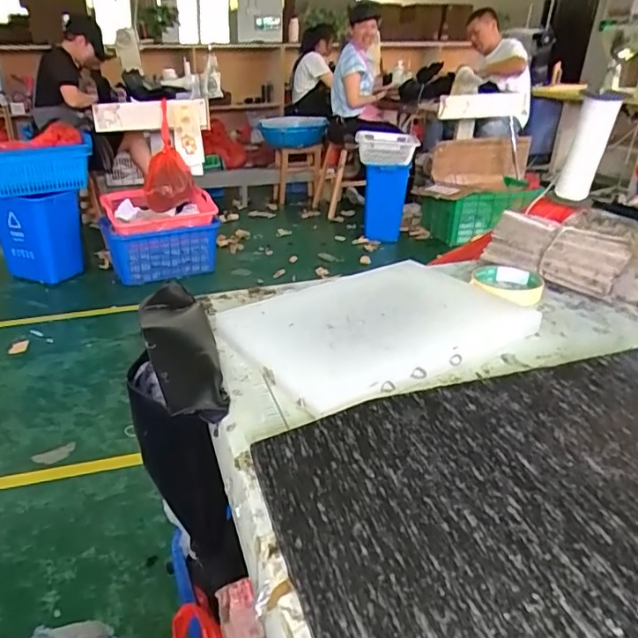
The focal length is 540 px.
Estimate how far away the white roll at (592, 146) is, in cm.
68.5
